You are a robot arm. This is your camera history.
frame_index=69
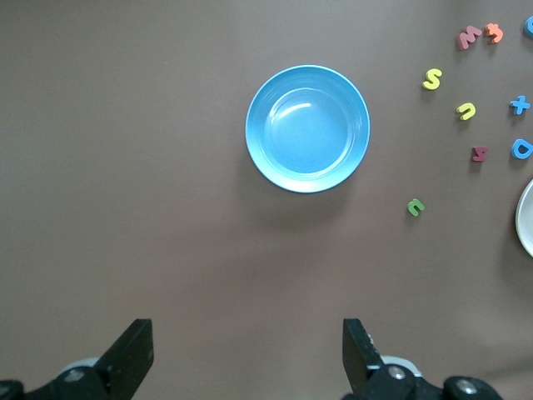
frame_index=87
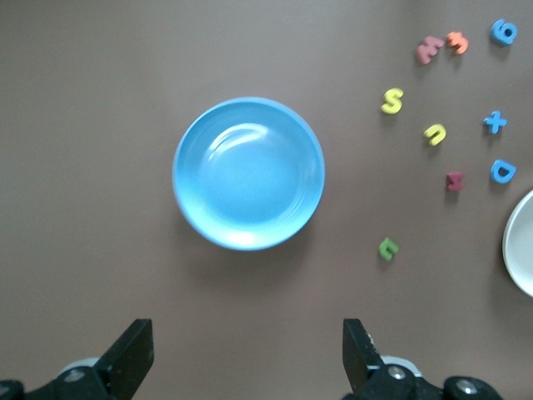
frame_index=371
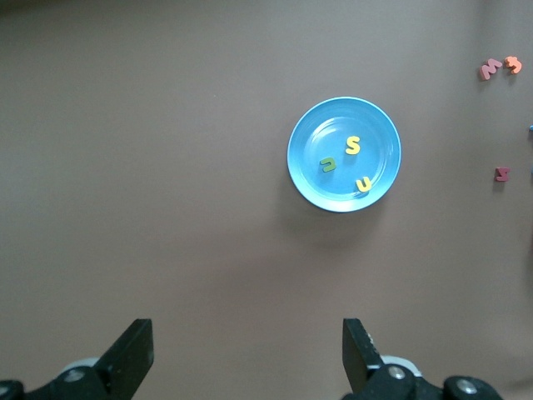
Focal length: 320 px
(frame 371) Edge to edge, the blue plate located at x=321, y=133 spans 19.7 centimeters.
